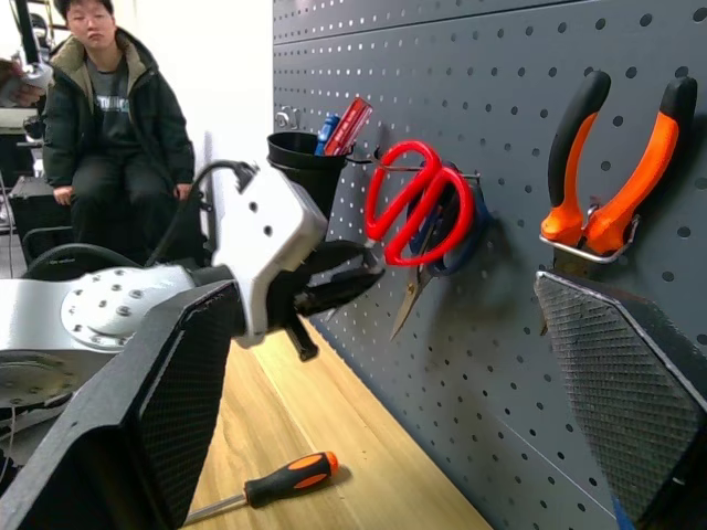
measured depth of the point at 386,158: 353 mm
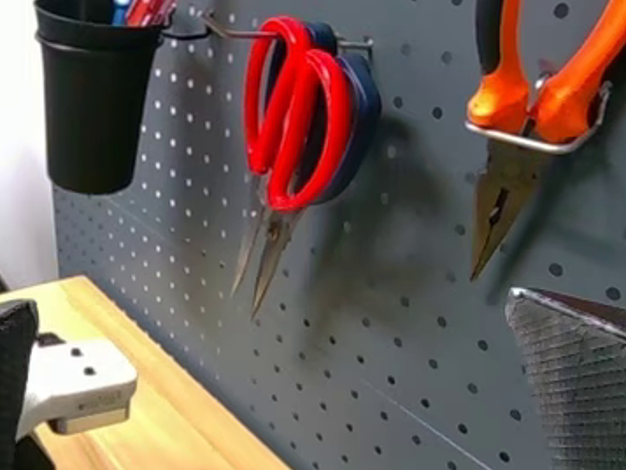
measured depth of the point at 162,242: 584 mm
